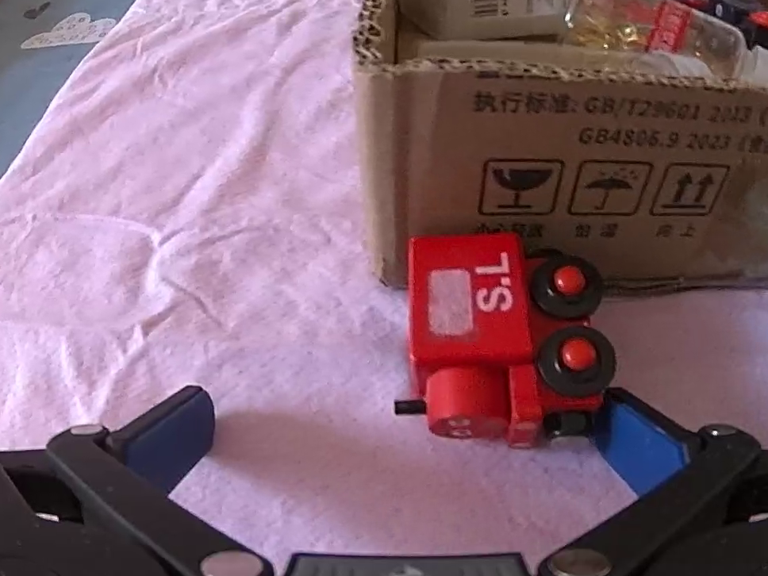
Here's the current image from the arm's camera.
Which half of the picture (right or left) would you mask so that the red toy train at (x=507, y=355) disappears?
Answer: Right.
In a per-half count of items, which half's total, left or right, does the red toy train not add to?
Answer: Left.
